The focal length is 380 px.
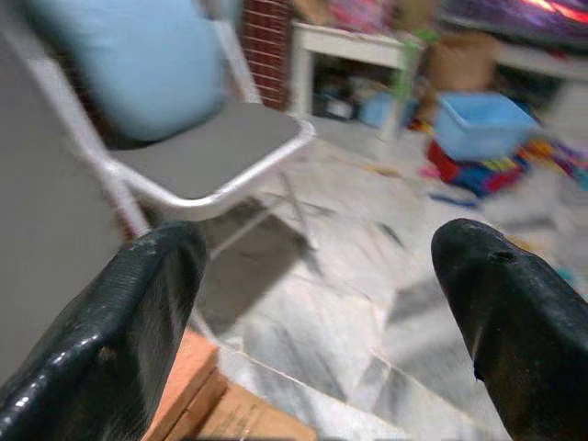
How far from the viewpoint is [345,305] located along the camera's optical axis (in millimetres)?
1005

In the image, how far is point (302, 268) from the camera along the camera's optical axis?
1090 millimetres

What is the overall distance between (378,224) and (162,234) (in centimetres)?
119.2

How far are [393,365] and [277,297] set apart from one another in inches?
13.38

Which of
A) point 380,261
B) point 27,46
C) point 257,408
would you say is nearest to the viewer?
point 27,46

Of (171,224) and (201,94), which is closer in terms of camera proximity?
(171,224)

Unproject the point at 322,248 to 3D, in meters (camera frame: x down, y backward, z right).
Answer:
(0.086, -1.150, 0.077)

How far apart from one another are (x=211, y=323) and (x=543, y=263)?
953 mm

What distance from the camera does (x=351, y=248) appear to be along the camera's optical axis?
1.15 meters

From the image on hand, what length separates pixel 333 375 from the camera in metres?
0.87

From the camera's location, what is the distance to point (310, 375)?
867mm

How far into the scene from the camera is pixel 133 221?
72.8cm

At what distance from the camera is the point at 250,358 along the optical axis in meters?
0.89

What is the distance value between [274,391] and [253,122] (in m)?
0.61

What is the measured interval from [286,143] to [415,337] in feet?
1.89

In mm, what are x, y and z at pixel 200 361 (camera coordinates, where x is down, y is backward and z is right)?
(259, -687, -178)

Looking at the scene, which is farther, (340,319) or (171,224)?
(340,319)

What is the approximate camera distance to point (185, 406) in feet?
2.23

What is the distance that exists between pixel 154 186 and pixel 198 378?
36.3 centimetres

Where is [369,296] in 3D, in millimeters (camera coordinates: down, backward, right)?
(208, -1027, 197)

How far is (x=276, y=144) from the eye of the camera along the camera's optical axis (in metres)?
0.80

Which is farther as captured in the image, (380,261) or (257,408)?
(380,261)

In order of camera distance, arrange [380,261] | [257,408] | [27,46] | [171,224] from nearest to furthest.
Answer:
1. [171,224]
2. [27,46]
3. [257,408]
4. [380,261]
